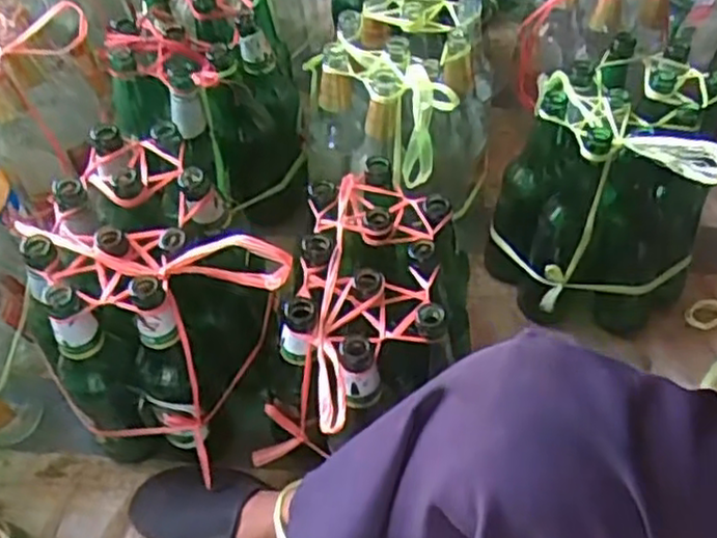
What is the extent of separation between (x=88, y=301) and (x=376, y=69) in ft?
1.317

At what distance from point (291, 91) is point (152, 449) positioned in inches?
18.07

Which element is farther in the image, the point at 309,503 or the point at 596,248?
the point at 596,248

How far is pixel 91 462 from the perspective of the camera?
799 millimetres

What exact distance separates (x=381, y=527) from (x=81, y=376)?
0.357 m

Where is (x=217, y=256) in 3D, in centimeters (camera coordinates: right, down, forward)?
(-12.2, -1.1, 64.3)

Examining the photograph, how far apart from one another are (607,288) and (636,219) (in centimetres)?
8.6

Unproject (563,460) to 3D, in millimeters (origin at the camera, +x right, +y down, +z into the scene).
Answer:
(88, 82, 315)

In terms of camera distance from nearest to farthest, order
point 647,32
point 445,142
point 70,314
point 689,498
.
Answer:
point 689,498 < point 70,314 < point 445,142 < point 647,32

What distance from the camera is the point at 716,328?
92.1 cm

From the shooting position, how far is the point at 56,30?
3.389ft

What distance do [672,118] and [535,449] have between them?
0.597m

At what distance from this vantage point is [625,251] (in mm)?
859

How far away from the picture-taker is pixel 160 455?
783 mm

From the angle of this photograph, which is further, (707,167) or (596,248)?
(596,248)

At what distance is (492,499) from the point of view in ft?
1.079

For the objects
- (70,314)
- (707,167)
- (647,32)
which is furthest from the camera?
(647,32)

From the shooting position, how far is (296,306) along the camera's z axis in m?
0.607

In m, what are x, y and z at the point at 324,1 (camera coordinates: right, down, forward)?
(-0.061, -0.480, 1.333)

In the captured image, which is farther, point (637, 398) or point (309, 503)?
point (309, 503)

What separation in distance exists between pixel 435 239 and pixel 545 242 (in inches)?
8.01

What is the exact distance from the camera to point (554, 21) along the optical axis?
1.045 meters

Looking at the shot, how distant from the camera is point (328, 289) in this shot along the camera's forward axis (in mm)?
643
